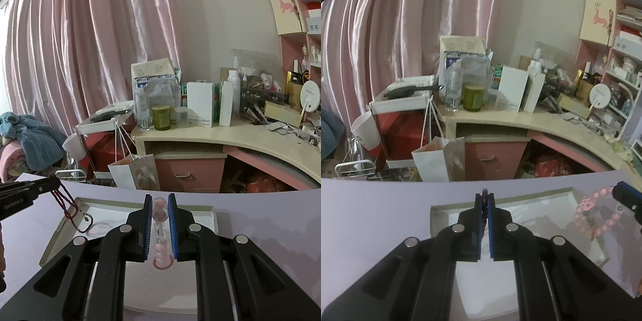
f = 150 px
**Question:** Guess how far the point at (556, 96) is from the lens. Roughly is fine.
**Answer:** 787 mm.

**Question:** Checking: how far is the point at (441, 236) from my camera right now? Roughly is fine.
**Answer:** 68 mm.

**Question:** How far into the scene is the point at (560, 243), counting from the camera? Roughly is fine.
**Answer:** 60 mm.

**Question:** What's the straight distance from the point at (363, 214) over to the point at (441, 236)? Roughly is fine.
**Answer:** 250 mm.

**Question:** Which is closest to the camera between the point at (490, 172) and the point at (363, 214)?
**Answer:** The point at (363, 214).

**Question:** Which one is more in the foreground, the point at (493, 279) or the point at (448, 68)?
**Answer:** The point at (493, 279).

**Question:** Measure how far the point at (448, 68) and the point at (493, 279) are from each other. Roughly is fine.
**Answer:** 635 mm.

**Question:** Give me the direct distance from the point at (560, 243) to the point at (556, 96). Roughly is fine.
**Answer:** 945 mm.

